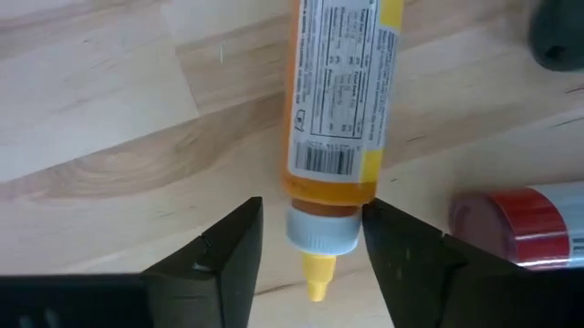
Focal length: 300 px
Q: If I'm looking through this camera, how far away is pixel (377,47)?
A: Roughly 8.3 centimetres from the viewpoint.
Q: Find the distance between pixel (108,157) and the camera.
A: About 12.0 centimetres from the camera.
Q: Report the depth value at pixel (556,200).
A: Maybe 10.2 centimetres.
